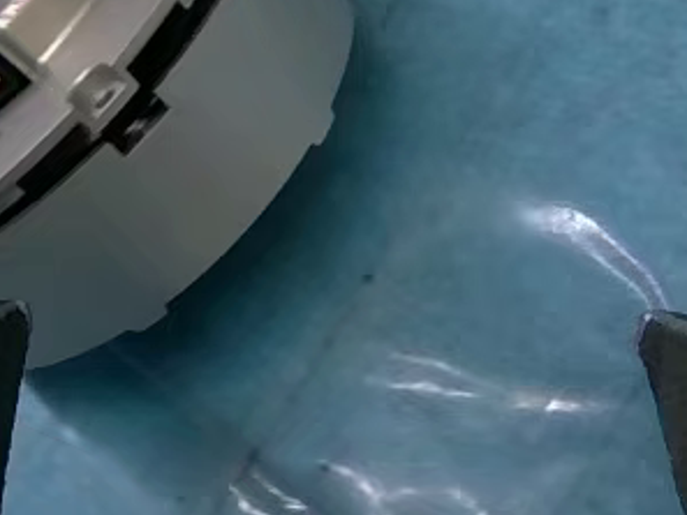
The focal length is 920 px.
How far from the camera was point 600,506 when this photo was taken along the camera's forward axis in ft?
0.379

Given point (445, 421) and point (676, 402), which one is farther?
point (445, 421)

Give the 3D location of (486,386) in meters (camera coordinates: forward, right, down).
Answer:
(0.128, 0.019, 0.018)

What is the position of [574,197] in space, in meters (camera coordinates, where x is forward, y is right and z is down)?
(0.136, 0.033, -0.009)

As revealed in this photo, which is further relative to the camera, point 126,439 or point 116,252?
point 126,439

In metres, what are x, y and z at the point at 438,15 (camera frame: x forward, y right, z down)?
(0.163, 0.016, -0.042)

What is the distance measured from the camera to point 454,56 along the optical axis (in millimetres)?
157

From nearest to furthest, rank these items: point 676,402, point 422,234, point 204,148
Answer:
point 676,402 < point 204,148 < point 422,234

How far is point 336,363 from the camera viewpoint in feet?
0.459

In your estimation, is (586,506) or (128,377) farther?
(128,377)

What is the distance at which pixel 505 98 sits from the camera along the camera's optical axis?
0.148 metres

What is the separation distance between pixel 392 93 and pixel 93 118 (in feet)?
0.208

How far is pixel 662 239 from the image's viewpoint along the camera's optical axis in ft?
0.418

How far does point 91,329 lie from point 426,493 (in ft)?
0.171

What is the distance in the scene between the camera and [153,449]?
148 mm

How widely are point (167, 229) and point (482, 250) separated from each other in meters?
0.047

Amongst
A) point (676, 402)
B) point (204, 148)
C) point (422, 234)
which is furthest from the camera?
point (422, 234)

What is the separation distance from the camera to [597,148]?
138 millimetres

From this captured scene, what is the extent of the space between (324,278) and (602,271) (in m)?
0.042

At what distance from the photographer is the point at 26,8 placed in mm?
115

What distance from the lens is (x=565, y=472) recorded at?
11.9 centimetres
